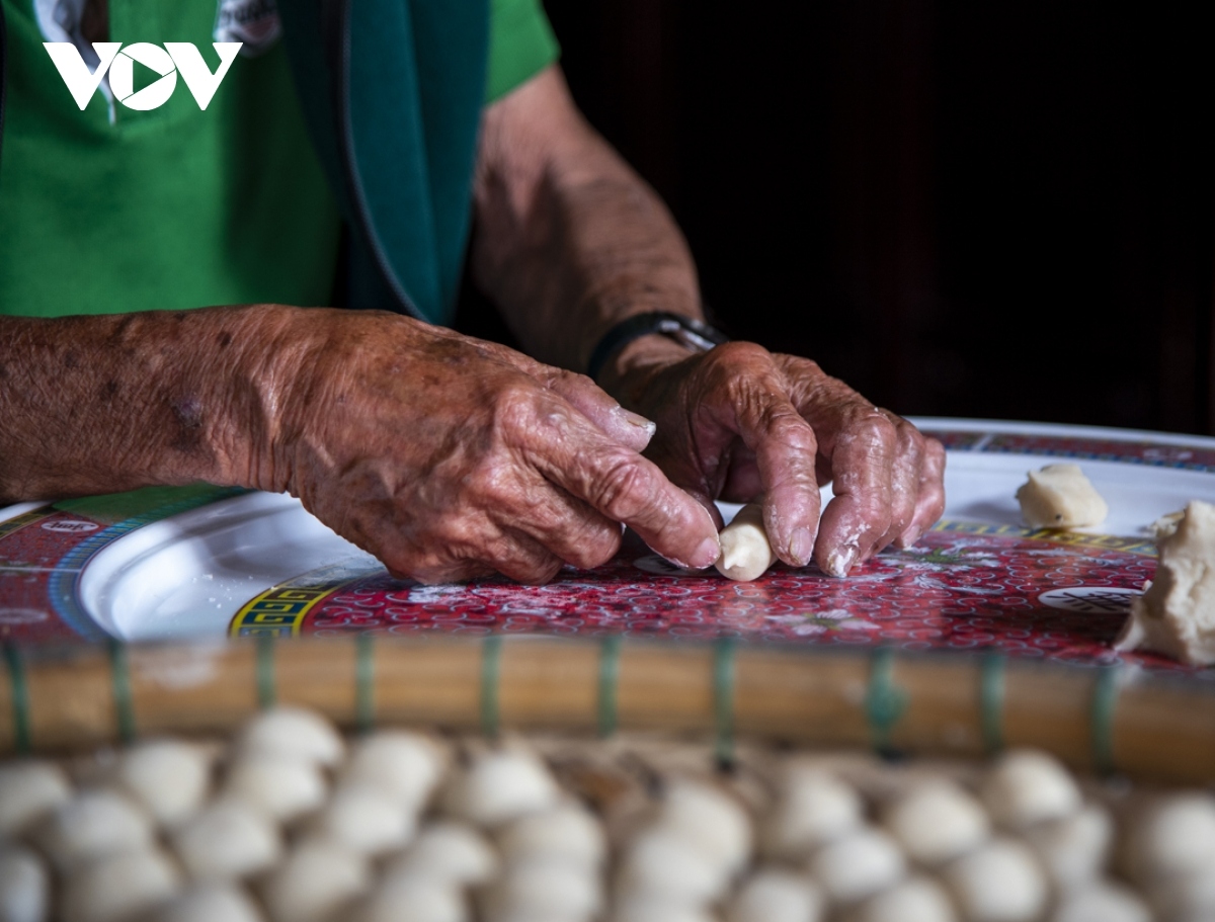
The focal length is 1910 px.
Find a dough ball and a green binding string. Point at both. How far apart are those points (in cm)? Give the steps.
Dough ball: pixel (93, 829), depth: about 43.3 cm
Green binding string: pixel (723, 699), depth: about 46.0 cm
Gap in the image plane: about 14.6 cm
Depth gap = 46.0 - 43.3 = 2.7 cm
Total distance = sqrt(gap in the image plane^2 + depth gap^2) = sqrt(14.6^2 + 2.7^2) = 14.8 cm
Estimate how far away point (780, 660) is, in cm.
46.2
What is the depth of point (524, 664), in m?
0.46
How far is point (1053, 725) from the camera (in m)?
0.45
